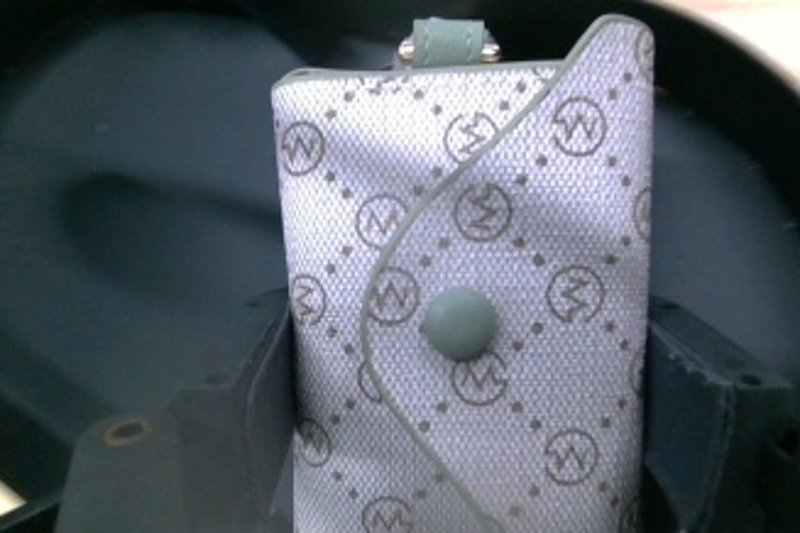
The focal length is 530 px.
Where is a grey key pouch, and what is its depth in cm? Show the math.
Position in the image: (466, 319)
Opposite edges: (292, 300), (644, 300)
Size in the image = 644 − 292 = 352 px
Actual size ≈ 5.5 cm
Distance from the camera = focal length × actual size / size in the image = 530 × 5.5 / 352 = 8.3 cm
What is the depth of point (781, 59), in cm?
11.3
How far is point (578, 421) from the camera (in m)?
0.081
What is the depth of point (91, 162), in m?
0.181
